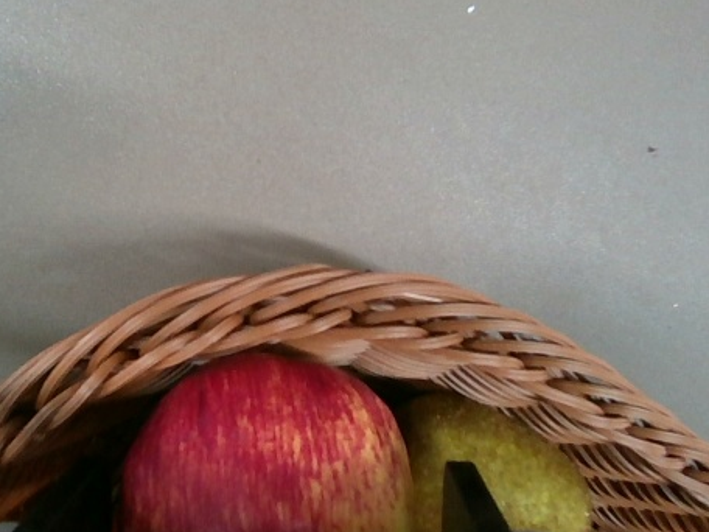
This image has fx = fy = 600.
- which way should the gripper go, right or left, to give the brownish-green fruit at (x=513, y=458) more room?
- Left.
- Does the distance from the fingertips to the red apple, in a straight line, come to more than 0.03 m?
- Yep.
